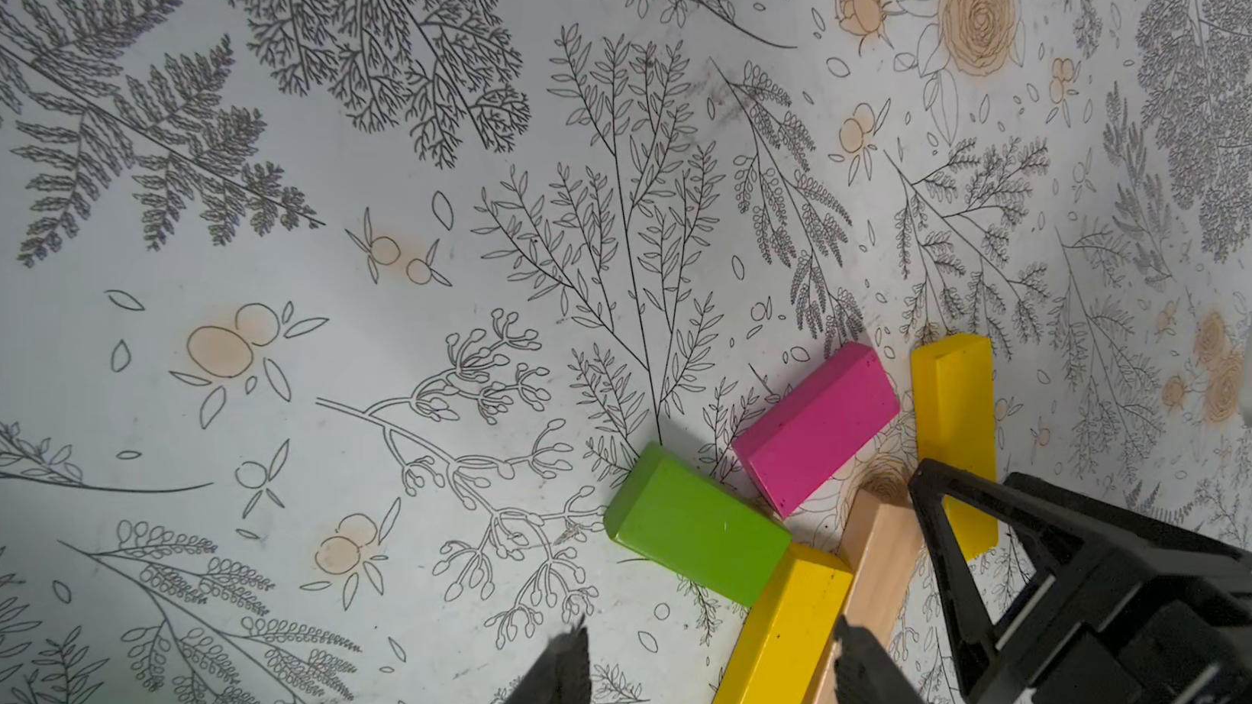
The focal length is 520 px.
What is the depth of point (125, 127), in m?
0.113
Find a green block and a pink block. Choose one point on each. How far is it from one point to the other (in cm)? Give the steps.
Green block: pixel (672, 517), depth ≈ 16.6 cm
Pink block: pixel (834, 411), depth ≈ 18.5 cm
Difference in the image plane ≈ 6.4 cm
Depth difference = 18.5 − 16.6 = 1.9 cm
Straight-line distance = √(difference in the image plane² + depth difference²) = √(6.4² + 1.9²) = 6.7 cm
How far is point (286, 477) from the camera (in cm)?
13.6
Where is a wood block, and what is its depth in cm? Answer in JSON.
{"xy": [880, 549], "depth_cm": 20.7}
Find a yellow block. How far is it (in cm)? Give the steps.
Pixel: (794, 612)
Edge pixels: (730, 659), (805, 690)
Apparent span = √((805 − 730)² + (690 − 659)²) = 81 px
Real span ≈ 3.2 cm
Depth = focal length × real span / apparent span = 520 × 3.2 / 81 = 20.5 cm
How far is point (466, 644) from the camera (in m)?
0.162
